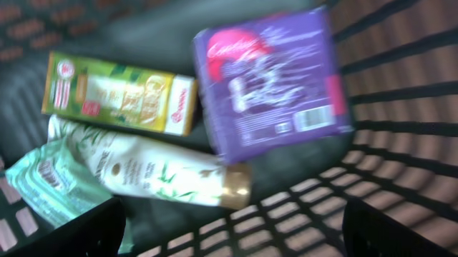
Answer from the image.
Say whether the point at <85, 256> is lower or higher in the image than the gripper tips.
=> lower
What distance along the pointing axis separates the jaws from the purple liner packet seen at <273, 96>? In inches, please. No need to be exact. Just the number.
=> 5
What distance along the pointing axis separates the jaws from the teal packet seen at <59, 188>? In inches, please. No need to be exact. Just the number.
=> 3
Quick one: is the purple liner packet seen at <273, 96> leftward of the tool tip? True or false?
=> false
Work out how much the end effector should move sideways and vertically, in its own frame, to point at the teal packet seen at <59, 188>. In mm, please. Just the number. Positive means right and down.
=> -148, 63
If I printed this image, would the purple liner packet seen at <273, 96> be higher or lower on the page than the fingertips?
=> higher
